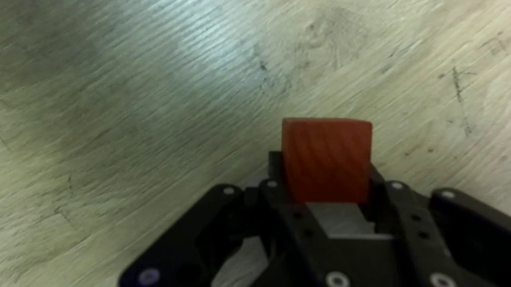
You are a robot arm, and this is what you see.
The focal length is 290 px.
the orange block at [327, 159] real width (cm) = 4.0
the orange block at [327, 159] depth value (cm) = 13.7
